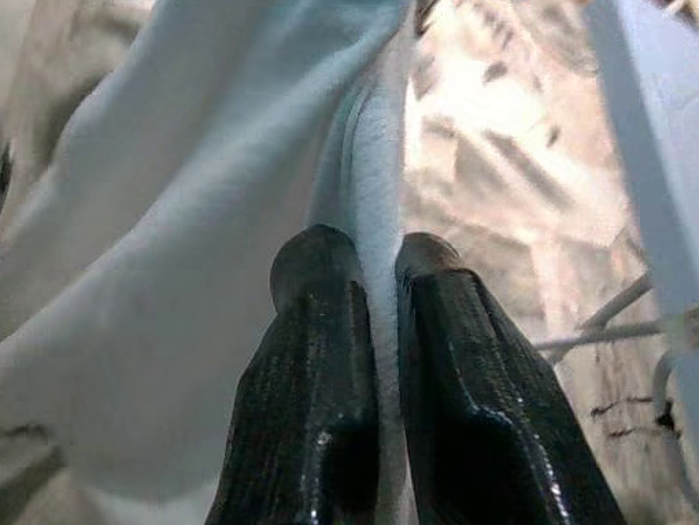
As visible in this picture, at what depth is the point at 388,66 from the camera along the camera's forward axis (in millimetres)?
96

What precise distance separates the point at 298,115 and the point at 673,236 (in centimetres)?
46.0

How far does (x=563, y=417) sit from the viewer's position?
62 millimetres

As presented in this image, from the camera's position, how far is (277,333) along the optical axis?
6.8 centimetres

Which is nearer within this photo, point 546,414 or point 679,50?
point 546,414

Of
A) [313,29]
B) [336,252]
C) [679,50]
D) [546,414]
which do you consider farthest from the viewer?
[679,50]

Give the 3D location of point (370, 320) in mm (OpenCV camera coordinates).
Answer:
(3, 8, 80)

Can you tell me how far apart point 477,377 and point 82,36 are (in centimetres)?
132.2

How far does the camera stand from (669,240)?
475 mm

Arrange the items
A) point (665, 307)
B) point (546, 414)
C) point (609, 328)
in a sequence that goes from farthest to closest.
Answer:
1. point (609, 328)
2. point (665, 307)
3. point (546, 414)

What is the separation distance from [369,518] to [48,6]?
4.500 ft

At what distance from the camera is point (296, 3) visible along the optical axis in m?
0.13

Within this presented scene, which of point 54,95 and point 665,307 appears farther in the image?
point 54,95

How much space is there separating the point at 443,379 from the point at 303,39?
85 mm

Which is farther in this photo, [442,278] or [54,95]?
[54,95]

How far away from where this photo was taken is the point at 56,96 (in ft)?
3.47

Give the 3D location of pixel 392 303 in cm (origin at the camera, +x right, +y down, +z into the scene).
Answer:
(0.6, 0.6, 8.2)

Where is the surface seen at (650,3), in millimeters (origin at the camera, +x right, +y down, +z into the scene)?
(338, -292, 625)

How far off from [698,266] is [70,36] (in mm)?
1196

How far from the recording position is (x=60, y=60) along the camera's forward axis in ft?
3.60

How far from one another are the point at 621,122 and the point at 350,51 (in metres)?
0.52

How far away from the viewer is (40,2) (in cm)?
113.0

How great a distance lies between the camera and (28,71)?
1.05 m
